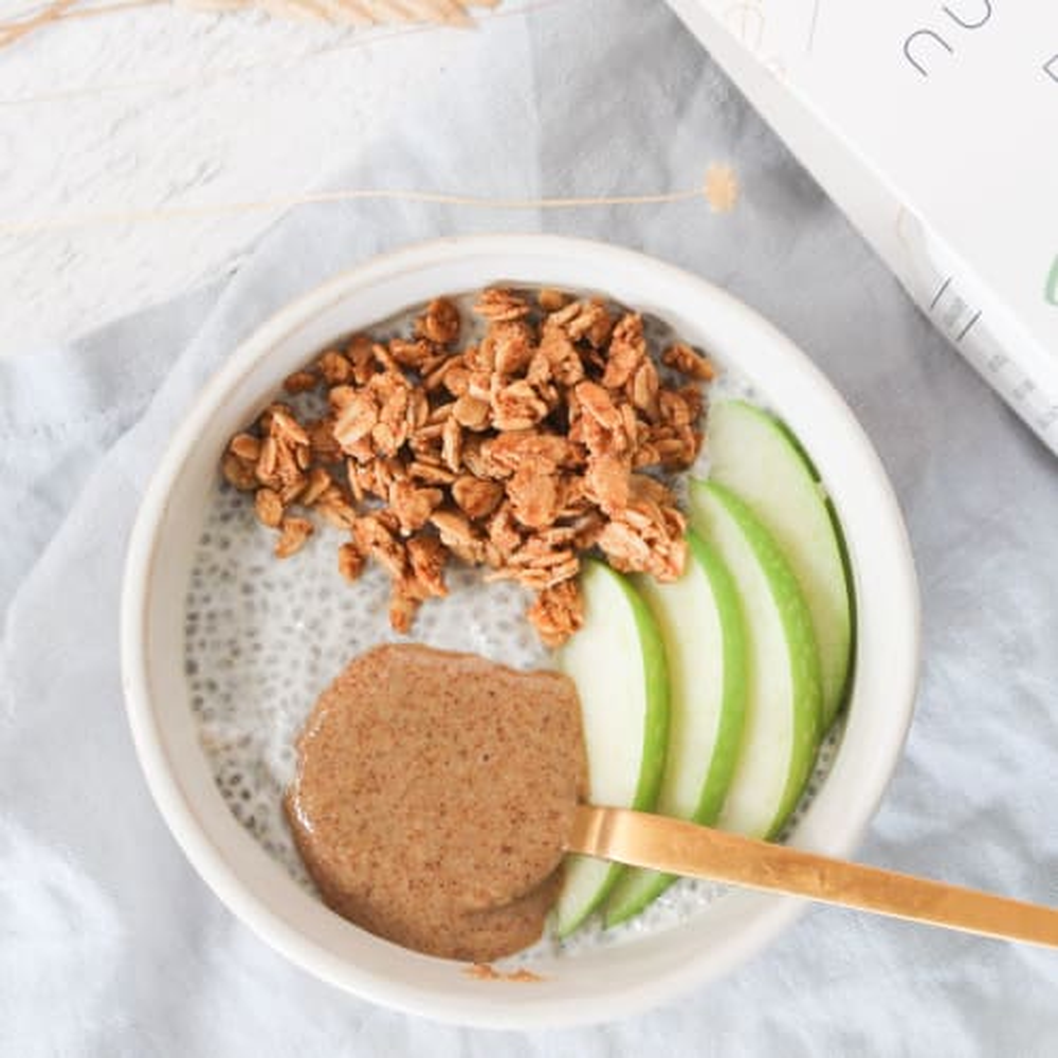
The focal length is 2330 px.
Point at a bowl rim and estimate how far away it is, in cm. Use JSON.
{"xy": [178, 800], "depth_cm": 41.9}
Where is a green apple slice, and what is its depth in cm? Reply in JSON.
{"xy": [695, 705], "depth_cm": 42.9}
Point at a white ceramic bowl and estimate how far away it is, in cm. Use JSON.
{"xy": [604, 965], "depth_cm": 42.5}
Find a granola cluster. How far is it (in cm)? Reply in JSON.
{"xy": [485, 451], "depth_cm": 43.4}
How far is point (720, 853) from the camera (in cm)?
41.5
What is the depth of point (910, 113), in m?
0.404
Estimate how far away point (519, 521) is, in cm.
43.4
